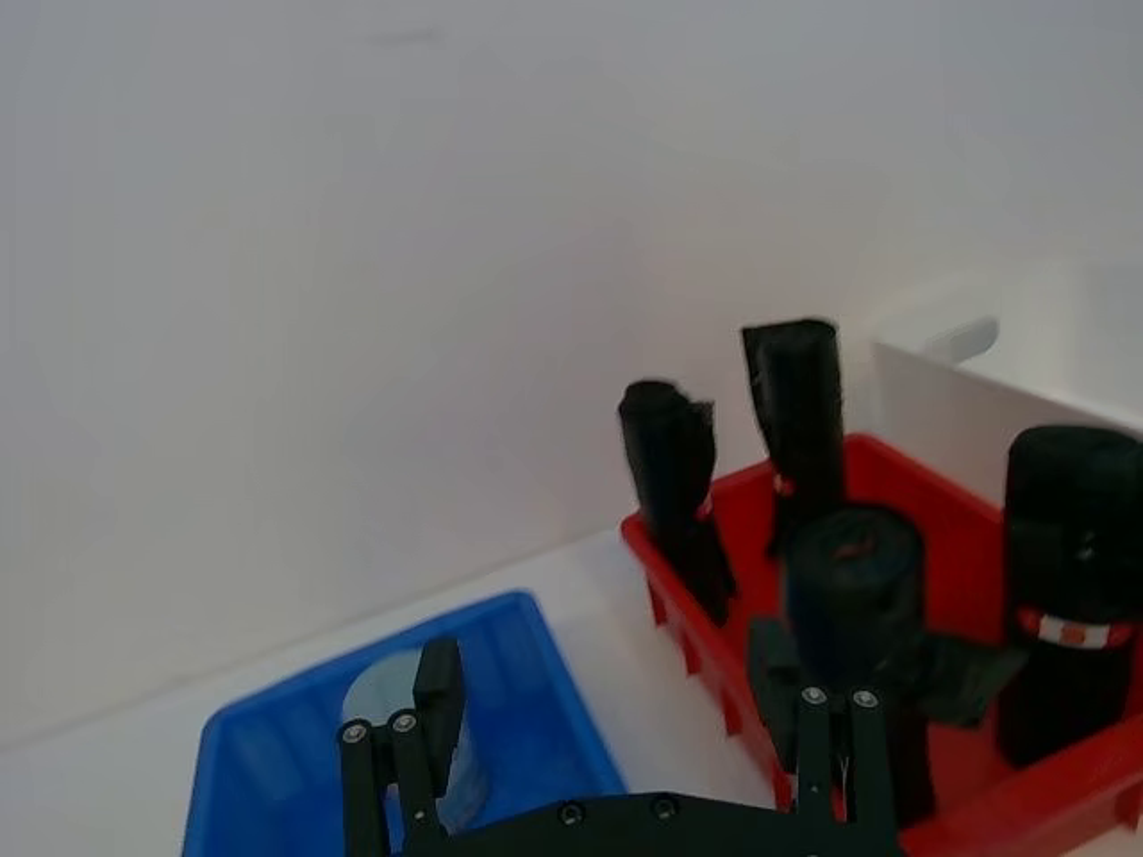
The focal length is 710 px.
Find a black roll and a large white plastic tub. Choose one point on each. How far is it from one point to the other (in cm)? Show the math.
Black roll: pixel (792, 356), depth ~ 37.7 cm
Large white plastic tub: pixel (1002, 352), depth ~ 55.1 cm
Difference in the image plane ~ 22.2 cm
Depth difference = 55.1 - 37.7 = 17.4 cm
Distance = sqrt(difference in the image plane**2 + depth difference**2) = sqrt(22.2**2 + 17.4**2) = 28.2 cm
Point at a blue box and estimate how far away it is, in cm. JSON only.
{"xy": [268, 777], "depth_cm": 36.9}
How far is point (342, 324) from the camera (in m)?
0.434
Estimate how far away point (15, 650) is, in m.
0.444
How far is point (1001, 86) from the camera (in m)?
0.512
